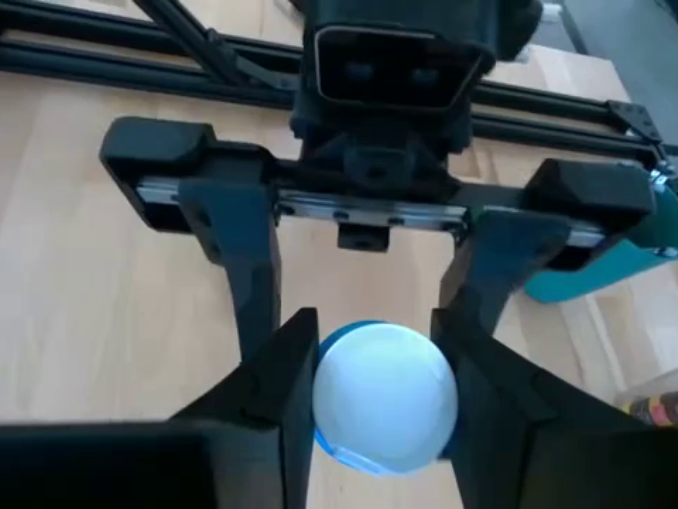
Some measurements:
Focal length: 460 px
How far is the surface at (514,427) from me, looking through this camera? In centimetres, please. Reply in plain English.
Measured from the camera, the surface at (514,427) is 6.5 cm away.
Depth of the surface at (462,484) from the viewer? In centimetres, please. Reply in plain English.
The distance between the lens and the surface at (462,484) is 8.5 cm.
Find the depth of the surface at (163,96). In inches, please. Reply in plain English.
From where the picture was taken, the surface at (163,96) is about 16.9 in away.
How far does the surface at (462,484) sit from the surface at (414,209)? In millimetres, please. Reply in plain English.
A string stretched from the surface at (414,209) to the surface at (462,484) would measure 97 mm.
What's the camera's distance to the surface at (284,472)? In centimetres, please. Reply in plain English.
The z-distance from the camera to the surface at (284,472) is 6.4 cm.
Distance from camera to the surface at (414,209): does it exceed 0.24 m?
No
